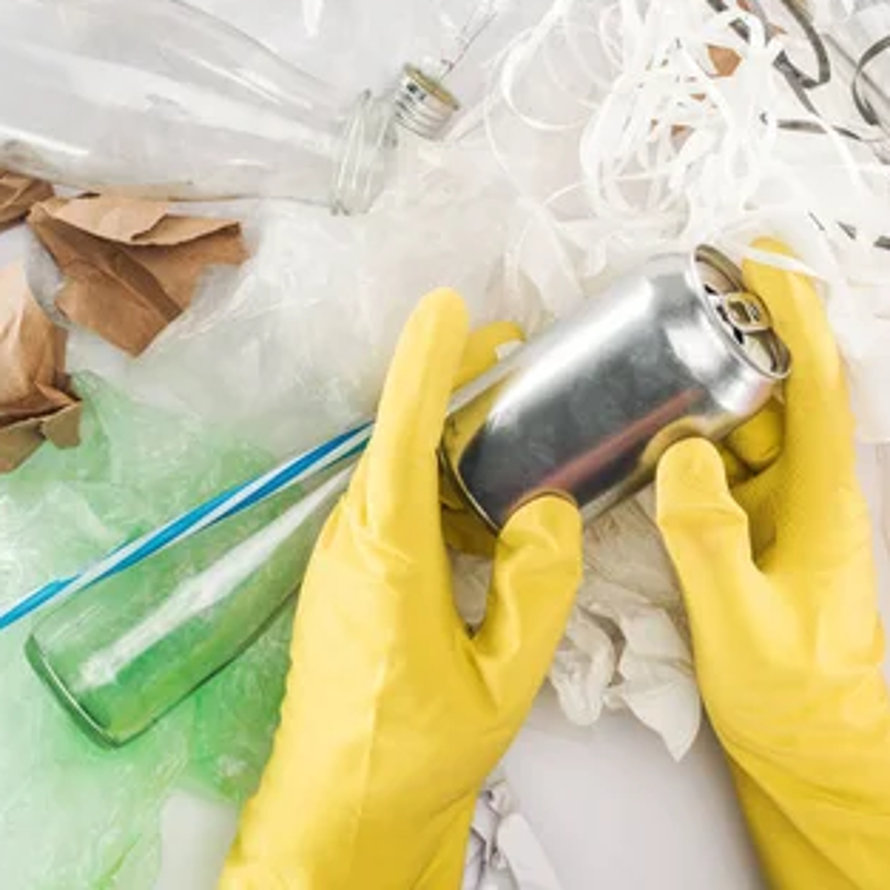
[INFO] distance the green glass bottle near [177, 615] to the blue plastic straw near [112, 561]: 3.0 cm.
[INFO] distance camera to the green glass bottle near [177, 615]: 81.9 cm.
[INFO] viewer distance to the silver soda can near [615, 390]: 79.9 cm.
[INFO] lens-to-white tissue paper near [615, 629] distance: 88.0 cm.
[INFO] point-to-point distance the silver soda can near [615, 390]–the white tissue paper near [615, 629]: 12.4 cm.
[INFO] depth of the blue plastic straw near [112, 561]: 81.8 cm.
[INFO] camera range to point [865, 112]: 89.7 cm.
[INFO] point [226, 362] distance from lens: 87.5 cm.
